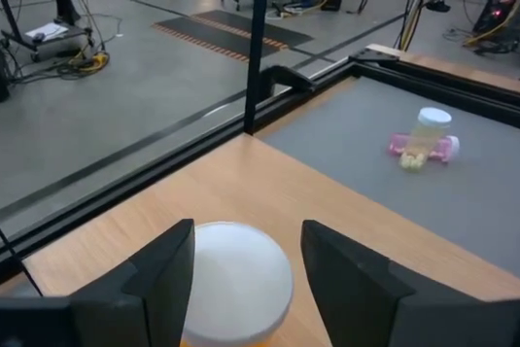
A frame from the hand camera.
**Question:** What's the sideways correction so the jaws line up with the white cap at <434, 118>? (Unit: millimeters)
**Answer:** Right: 185 millimeters

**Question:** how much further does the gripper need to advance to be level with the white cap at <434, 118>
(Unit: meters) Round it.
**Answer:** 0.19 meters

